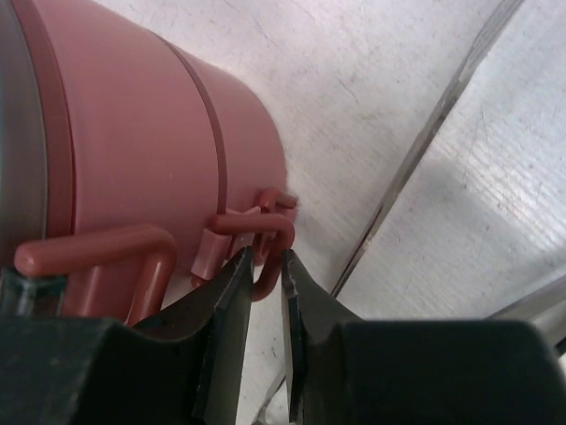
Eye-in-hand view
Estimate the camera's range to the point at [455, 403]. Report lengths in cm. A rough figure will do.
3 cm.
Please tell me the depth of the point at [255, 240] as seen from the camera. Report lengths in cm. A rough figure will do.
16 cm.
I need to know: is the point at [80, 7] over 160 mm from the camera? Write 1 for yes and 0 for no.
0
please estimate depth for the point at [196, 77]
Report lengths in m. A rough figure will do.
0.14 m.
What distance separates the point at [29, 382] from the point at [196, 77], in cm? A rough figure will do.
13 cm.
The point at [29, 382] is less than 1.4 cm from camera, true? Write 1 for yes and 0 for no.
0
